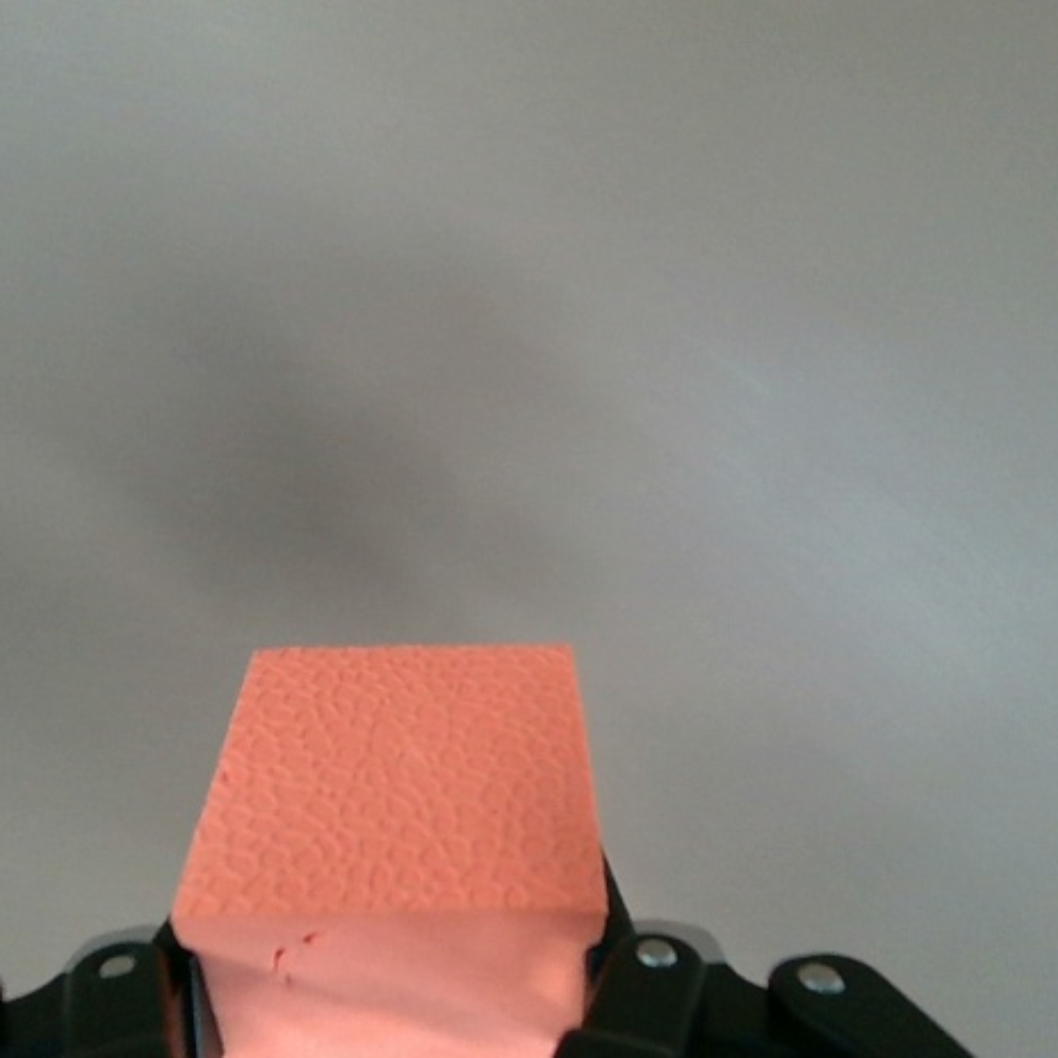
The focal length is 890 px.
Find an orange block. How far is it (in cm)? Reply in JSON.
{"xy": [388, 906], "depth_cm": 11.7}
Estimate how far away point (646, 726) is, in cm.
34.7
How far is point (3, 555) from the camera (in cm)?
36.5
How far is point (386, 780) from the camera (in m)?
0.137
